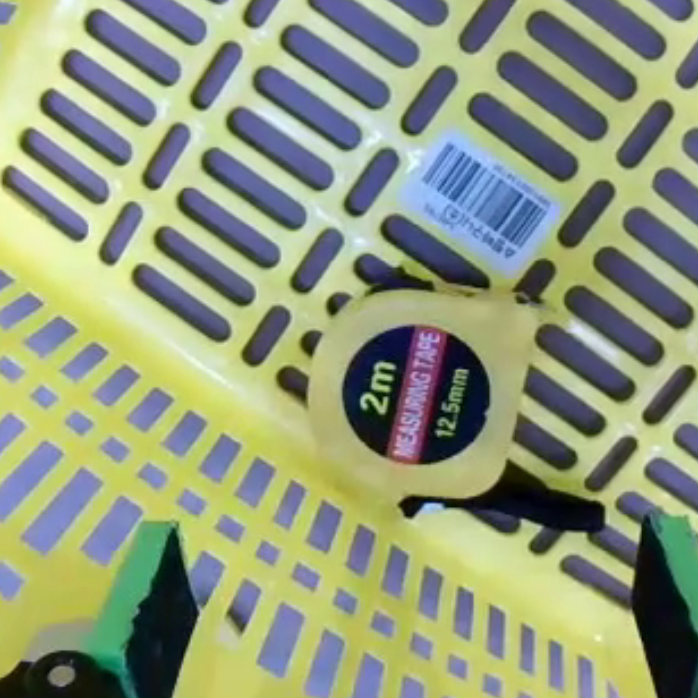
Q1. Is the width of the small round yellow tape measure near x=422, y=390 above 0.9 inches? Answer yes or no.
A1. Yes.

